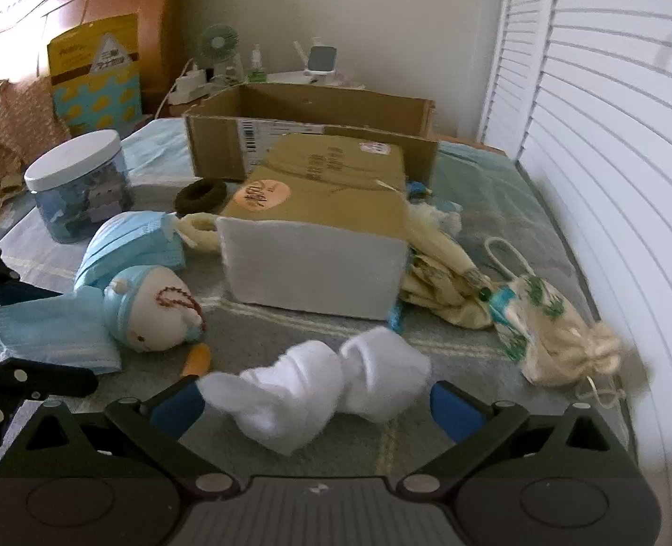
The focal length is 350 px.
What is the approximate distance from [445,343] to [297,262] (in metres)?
0.093

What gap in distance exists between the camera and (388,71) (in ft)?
2.828

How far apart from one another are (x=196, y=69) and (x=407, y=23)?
57.4cm

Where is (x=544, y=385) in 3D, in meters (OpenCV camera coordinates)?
(0.108, 0.055, 0.151)

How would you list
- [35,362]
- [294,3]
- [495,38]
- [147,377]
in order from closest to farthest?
[35,362], [147,377], [495,38], [294,3]

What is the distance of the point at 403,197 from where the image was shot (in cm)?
19.0

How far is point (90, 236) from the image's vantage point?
0.255m

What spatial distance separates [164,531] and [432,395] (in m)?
0.112

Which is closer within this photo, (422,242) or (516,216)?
(422,242)

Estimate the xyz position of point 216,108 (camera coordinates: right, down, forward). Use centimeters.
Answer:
(-12.3, -17.6, 32.9)

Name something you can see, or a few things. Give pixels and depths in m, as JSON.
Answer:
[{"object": "rolled white sock", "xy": [311, 391], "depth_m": 0.121}, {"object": "drawstring bag", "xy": [548, 334], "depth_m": 0.158}]

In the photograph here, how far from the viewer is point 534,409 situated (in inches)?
6.09

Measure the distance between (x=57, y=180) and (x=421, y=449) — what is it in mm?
310

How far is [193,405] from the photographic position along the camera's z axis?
11.0 centimetres

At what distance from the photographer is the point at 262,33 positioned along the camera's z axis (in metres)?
0.833

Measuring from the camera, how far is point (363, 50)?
32.83 inches

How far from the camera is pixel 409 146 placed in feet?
0.852

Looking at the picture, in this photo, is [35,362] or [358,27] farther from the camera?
[358,27]
